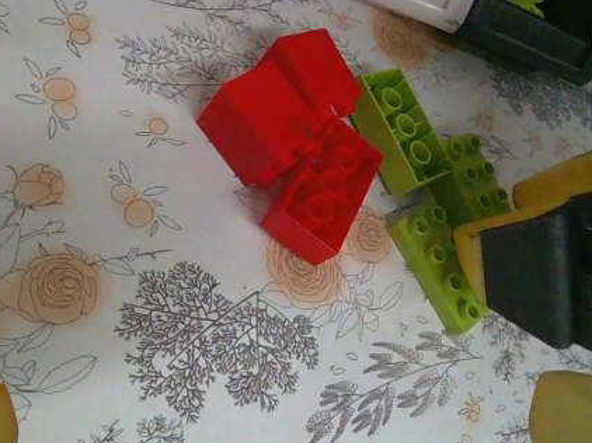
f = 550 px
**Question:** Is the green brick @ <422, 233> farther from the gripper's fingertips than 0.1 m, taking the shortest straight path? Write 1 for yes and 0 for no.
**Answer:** 1

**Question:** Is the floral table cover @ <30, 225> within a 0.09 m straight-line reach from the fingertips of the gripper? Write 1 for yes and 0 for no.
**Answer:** 0

